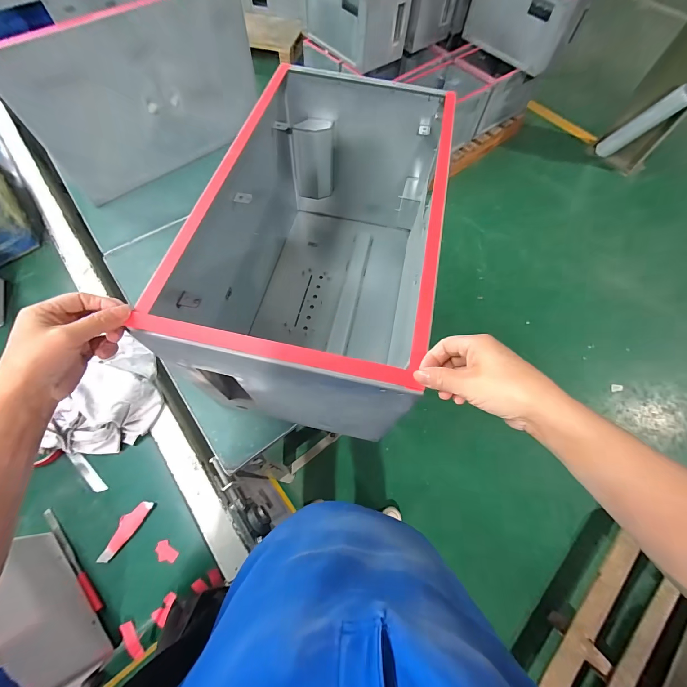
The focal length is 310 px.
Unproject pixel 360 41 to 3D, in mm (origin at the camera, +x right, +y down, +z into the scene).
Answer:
(86, -1508, 1561)

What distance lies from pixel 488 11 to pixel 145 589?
2.77m

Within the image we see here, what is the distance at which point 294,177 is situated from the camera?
739mm

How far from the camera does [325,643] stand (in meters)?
0.20

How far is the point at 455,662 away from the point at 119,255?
0.91m

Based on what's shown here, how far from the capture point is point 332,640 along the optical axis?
0.670 feet

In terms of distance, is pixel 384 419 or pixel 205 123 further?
pixel 205 123

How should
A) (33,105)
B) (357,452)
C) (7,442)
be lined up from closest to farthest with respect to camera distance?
(7,442), (33,105), (357,452)

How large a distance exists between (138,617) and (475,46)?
9.050ft

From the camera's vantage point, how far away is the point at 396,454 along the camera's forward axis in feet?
4.06

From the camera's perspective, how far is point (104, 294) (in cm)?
69.5

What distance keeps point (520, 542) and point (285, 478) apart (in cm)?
94.1

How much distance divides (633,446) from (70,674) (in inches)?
25.39

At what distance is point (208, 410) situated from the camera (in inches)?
23.29

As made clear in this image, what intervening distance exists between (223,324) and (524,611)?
1443 mm

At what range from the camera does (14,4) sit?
2.347ft

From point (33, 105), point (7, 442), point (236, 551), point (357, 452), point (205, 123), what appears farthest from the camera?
point (357, 452)

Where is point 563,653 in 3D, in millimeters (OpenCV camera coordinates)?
(686, 967, 975)

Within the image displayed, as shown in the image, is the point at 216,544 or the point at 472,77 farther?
the point at 472,77

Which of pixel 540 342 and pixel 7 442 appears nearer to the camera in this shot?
pixel 7 442

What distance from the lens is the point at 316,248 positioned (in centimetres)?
77.0

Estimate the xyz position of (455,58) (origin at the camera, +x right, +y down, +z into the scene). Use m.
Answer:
(0.650, -1.650, 1.813)

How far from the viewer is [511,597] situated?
115.7 cm
